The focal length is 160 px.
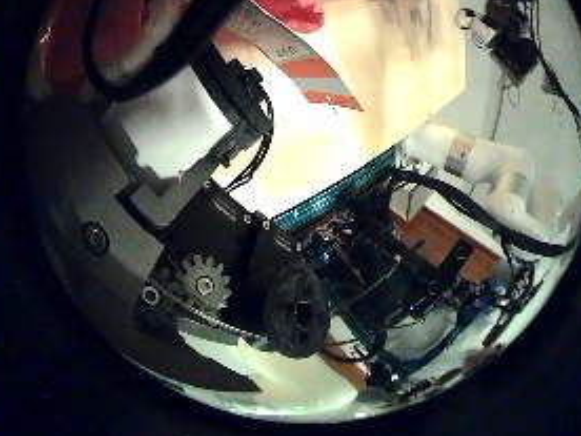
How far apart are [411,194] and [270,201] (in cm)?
107.7

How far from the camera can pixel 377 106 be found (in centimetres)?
15.8

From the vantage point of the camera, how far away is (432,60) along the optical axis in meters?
0.12

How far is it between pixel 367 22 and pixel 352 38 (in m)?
0.04

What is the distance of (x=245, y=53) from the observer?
0.259ft

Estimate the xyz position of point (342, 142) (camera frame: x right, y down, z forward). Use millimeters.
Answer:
(66, -91, 181)

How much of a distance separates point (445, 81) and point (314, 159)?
0.40 meters

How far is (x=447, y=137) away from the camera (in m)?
0.20

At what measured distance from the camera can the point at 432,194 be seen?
3.907 ft

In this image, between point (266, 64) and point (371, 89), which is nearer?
point (266, 64)

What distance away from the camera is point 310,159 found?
0.18 meters

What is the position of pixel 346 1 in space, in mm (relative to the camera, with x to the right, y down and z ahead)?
(54, -202, 46)

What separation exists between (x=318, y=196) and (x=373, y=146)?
0.458 ft

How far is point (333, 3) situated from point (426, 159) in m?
0.36

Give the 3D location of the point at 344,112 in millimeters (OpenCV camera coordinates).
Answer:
(63, -117, 150)

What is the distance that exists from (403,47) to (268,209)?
308 mm

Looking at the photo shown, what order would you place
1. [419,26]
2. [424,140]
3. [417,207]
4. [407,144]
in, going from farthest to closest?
[417,207] > [407,144] > [424,140] > [419,26]

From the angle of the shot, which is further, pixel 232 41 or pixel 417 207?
pixel 417 207

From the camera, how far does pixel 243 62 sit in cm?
8.4

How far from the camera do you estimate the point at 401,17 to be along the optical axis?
0.192 ft

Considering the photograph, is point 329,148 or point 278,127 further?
point 329,148

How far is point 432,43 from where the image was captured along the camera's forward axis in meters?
0.09

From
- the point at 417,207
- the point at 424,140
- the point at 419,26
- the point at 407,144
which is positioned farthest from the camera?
the point at 417,207
